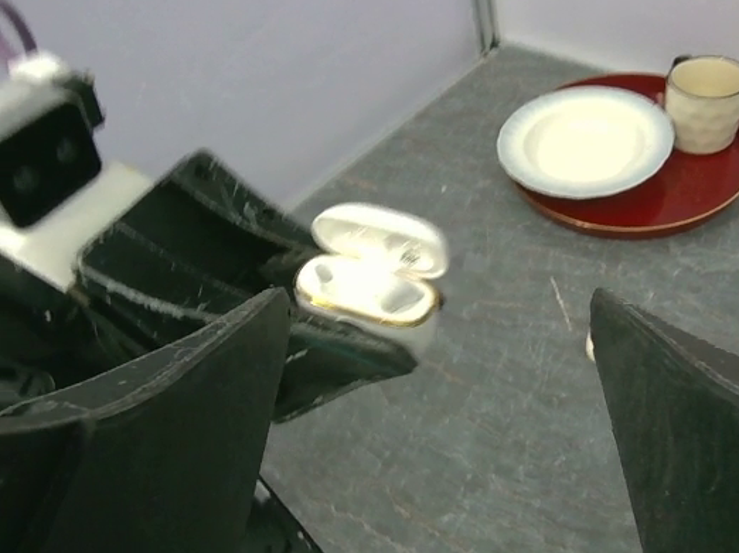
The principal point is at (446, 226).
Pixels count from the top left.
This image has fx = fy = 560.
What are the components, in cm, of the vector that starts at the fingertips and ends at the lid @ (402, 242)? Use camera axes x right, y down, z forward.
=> [-1.4, -1.5, 5.2]
